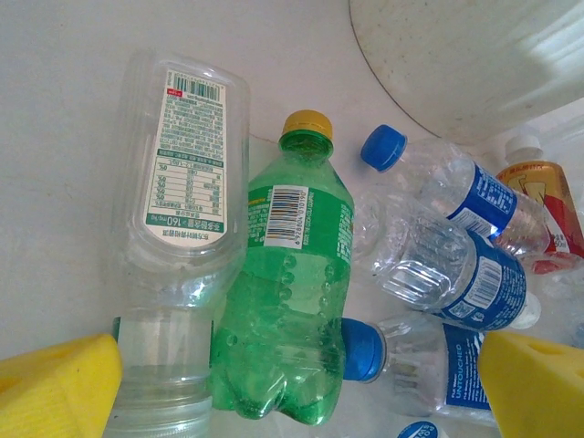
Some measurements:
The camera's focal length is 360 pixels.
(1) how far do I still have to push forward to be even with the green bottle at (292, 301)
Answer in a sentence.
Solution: Looking down the gripper's axis, the fingertips are behind the green bottle at (292, 301) by 0.052 meters.
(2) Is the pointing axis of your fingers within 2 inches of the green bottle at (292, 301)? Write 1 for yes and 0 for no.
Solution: 1
